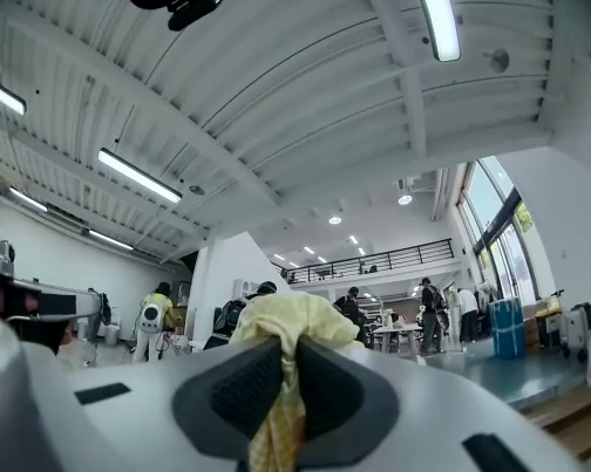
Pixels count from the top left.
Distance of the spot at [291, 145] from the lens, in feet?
~6.1 ft.
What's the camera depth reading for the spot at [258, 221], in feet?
~9.2 ft.
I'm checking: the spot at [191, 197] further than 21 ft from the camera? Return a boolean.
False
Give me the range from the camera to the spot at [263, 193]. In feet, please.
~7.6 ft.
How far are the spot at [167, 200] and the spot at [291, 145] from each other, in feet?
~7.6 ft.
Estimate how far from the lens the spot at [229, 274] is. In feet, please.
~13.9 ft.
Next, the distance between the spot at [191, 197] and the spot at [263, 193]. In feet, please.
~4.2 ft.
